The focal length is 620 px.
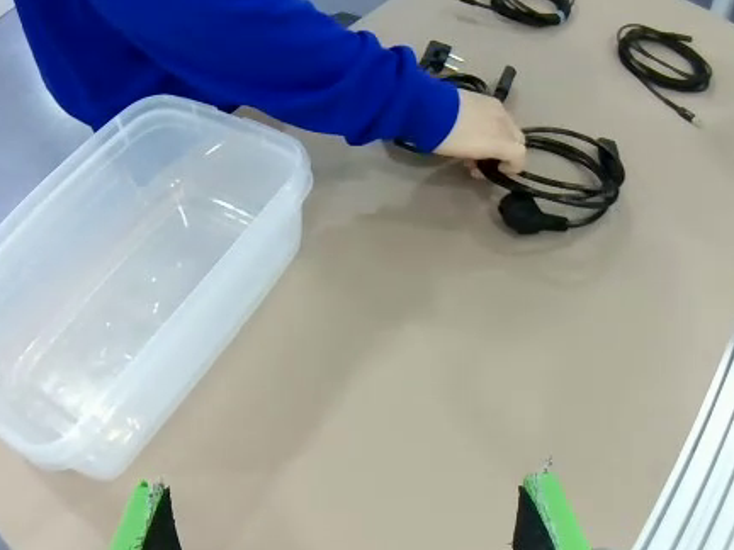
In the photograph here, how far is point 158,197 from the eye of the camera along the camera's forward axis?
613mm

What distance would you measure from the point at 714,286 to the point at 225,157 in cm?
49.9

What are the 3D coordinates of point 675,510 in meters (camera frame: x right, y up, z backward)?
(0.331, -0.242, -0.565)

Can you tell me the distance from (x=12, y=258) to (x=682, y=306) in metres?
0.620

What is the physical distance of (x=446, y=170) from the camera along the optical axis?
25.31 inches

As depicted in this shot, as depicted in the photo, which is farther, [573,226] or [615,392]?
[573,226]

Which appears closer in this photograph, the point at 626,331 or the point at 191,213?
the point at 626,331

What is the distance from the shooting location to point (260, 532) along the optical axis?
0.432m

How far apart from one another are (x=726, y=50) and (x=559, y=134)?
0.417m

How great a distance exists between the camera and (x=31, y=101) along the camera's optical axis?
88.21 inches

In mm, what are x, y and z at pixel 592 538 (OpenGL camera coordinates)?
(175, -199, -421)

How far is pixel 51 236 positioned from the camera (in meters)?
0.516

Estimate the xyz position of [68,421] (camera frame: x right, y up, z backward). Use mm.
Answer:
(-257, -123, -478)

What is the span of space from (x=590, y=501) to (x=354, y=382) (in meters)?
0.216

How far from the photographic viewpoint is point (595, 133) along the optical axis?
2.232 ft

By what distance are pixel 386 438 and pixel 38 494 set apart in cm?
30.1

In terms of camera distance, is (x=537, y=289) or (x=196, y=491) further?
(x=537, y=289)

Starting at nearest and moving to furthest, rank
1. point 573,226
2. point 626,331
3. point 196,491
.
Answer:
point 196,491 < point 626,331 < point 573,226

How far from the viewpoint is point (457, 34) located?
2.614ft

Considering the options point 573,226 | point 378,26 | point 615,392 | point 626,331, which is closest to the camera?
point 615,392

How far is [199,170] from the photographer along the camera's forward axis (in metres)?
0.606

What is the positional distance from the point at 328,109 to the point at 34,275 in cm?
30.5

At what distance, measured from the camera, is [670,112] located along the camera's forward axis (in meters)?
0.709
